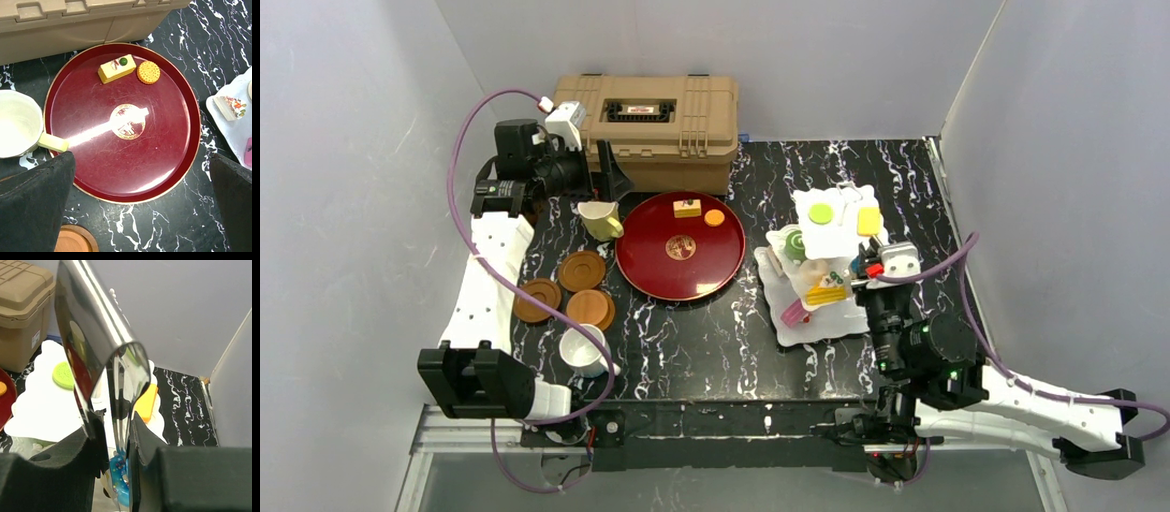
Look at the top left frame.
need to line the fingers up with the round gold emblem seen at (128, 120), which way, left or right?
Left.
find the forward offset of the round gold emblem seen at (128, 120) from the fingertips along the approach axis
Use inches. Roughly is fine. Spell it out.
Eight inches.
